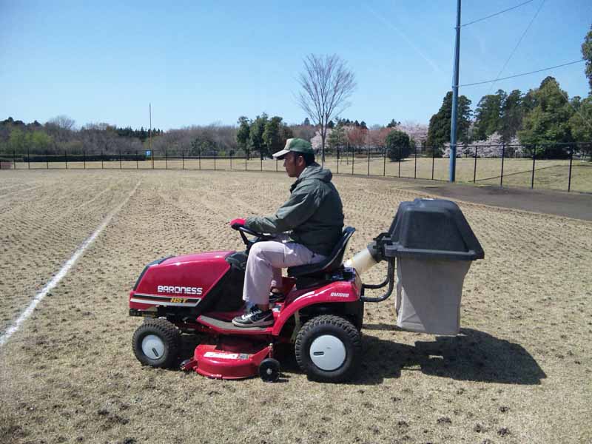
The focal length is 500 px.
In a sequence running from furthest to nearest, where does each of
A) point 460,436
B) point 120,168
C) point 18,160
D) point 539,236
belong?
point 18,160, point 120,168, point 539,236, point 460,436

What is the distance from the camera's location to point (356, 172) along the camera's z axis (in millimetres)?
41625

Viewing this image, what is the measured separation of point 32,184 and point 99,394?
25.6 m

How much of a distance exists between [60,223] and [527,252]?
35.4ft

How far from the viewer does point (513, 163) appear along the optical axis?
3728 centimetres

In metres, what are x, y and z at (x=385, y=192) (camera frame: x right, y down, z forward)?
(3.79, -1.27, 21.17)

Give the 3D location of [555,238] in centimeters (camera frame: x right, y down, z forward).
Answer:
(543, 35, 1042)

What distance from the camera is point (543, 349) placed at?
4672mm

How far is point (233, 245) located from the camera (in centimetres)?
943

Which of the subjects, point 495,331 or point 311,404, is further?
point 495,331

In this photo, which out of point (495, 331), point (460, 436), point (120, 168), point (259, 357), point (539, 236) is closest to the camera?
point (460, 436)

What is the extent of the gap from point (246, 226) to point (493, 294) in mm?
3881

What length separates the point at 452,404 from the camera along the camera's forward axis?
363 cm

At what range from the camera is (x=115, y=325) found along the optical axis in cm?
529

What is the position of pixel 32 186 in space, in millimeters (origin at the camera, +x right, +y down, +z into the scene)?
(-12929, -1723, 24391)

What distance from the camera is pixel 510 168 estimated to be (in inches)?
1359

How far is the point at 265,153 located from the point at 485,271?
6067 cm

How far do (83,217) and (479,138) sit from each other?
62649 mm

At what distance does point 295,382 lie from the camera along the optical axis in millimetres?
4012

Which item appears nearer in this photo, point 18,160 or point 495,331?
point 495,331

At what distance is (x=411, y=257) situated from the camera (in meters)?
3.91

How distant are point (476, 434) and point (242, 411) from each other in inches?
61.9
